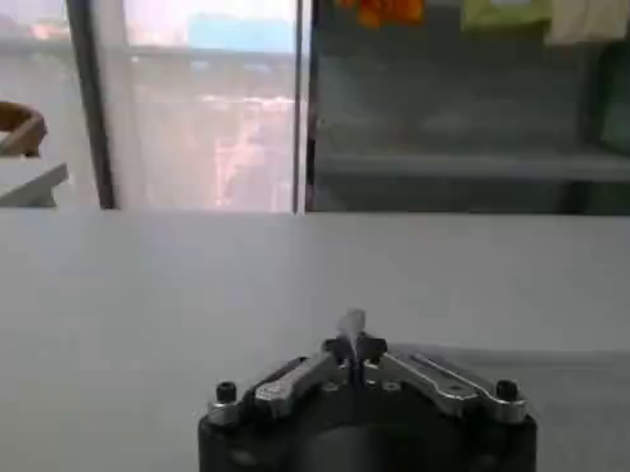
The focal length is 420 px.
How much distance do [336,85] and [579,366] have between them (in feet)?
3.724

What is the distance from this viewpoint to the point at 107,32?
1.368 metres

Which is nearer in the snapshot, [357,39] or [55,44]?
[357,39]

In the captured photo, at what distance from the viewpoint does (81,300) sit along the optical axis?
27.6cm

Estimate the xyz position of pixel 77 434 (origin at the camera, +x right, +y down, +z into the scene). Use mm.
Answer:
(-102, 86, 183)

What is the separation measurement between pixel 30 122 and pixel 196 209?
23.68 inches

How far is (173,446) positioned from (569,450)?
0.177 m

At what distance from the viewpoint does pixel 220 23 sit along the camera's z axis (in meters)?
1.367

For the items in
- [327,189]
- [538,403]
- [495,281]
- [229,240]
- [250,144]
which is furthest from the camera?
[250,144]

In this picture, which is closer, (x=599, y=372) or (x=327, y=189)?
(x=599, y=372)

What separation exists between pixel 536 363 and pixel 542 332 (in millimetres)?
35

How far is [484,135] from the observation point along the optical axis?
1259 mm

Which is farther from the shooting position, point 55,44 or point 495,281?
point 55,44

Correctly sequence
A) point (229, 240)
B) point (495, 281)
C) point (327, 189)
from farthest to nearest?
point (327, 189) > point (229, 240) > point (495, 281)

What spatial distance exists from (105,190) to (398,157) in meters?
1.111

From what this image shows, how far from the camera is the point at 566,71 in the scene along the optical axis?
4.252 feet

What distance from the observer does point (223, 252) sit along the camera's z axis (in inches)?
13.84

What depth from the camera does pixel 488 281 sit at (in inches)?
13.00

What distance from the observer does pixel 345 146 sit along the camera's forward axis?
1.050 meters

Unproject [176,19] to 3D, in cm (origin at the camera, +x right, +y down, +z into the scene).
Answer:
(-44.4, -69.5, 136.2)

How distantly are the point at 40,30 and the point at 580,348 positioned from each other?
66.16 inches

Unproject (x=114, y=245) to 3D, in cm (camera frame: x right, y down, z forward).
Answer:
(-16.6, 0.8, 35.3)

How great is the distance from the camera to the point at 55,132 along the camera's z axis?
148.2 centimetres
